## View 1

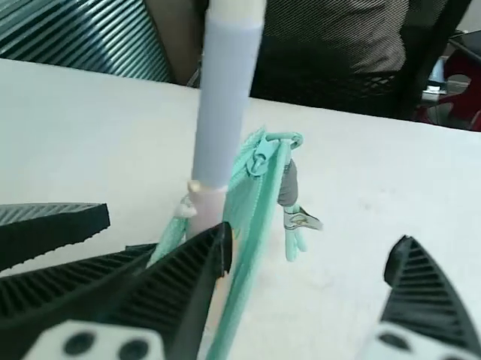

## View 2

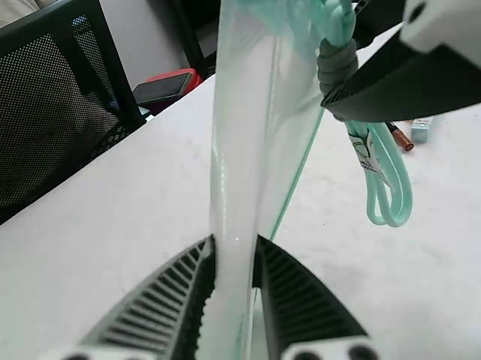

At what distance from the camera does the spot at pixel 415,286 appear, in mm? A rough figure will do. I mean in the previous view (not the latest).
Around 94 mm
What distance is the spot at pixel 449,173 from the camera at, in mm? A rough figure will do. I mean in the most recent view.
Around 270 mm
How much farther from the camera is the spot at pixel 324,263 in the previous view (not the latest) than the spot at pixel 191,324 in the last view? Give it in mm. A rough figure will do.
229 mm
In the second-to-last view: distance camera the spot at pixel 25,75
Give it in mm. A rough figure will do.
Around 507 mm
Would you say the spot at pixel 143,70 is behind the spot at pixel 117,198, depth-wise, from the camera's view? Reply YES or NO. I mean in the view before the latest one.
YES
